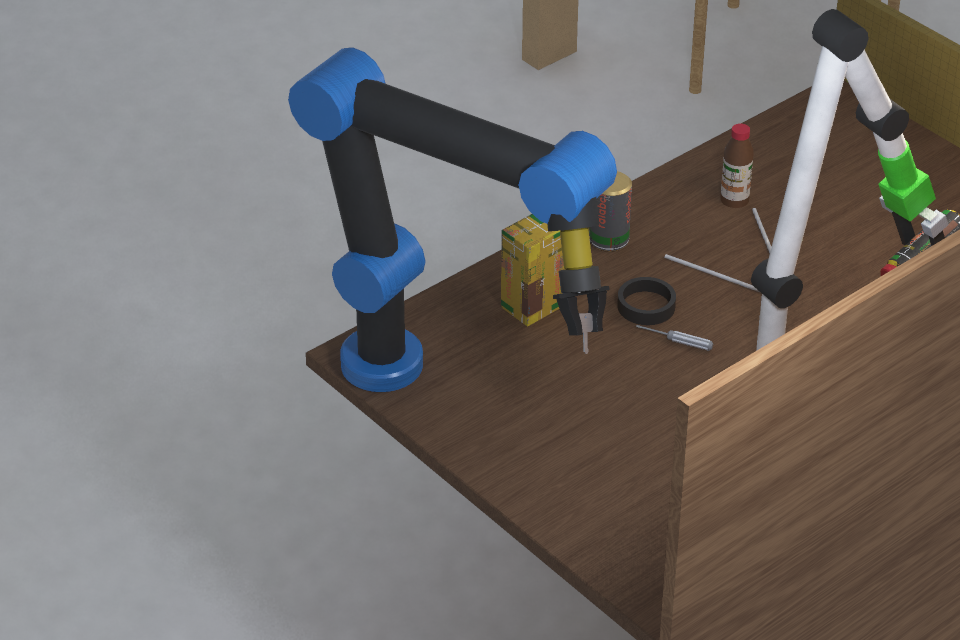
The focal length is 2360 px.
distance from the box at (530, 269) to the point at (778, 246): 0.41 m
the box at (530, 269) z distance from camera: 3.64 m
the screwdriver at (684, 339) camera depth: 3.67 m
